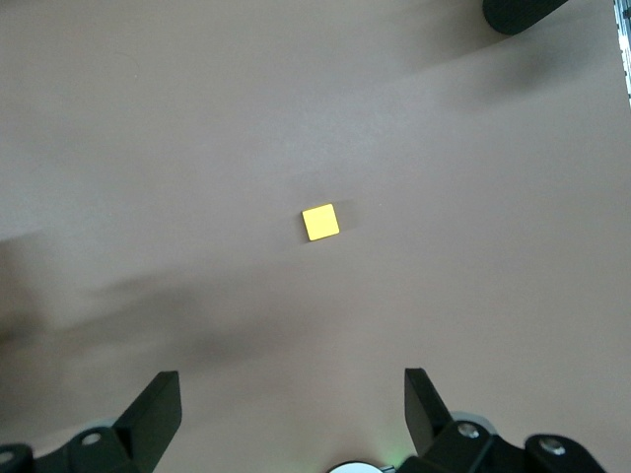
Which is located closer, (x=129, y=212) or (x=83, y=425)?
(x=129, y=212)

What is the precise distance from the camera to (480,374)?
2.358 feet

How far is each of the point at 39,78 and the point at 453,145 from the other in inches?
27.19

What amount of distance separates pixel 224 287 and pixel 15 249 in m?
0.357

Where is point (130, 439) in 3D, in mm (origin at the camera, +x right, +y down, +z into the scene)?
(-56, 60, 113)

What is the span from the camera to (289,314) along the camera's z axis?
68.4cm

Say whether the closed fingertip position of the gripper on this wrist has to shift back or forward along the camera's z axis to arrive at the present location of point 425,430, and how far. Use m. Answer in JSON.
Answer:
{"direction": "back", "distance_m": 0.042}

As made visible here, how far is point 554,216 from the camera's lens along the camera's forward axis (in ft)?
2.247

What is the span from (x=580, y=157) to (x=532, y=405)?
1.561ft

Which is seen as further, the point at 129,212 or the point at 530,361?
the point at 530,361

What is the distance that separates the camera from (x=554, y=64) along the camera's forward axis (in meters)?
0.649

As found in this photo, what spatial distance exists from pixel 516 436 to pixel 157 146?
0.857 meters

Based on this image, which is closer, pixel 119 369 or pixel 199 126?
pixel 199 126

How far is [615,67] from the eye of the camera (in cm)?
65.5

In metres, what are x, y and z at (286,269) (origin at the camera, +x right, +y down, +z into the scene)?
(-0.055, 0.055, 0.673)

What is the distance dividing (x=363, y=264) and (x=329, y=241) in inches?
2.86

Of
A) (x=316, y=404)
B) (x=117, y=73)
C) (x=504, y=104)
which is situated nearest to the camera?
(x=117, y=73)

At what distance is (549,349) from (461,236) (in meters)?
0.284

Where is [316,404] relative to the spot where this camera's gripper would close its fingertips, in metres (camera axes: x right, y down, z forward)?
(0.009, 0.251, 0.545)

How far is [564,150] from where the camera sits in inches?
26.38

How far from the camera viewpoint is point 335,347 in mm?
696

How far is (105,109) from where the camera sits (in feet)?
2.037

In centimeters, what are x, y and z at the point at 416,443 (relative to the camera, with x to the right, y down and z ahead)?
(3.5, 7.4, 13.6)

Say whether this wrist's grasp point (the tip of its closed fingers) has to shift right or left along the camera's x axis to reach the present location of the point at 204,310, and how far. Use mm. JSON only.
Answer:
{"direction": "left", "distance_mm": 190}

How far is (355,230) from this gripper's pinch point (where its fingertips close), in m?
0.517

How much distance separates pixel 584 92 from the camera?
2.160 feet

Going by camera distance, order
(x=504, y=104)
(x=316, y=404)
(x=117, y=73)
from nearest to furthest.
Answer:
1. (x=117, y=73)
2. (x=504, y=104)
3. (x=316, y=404)
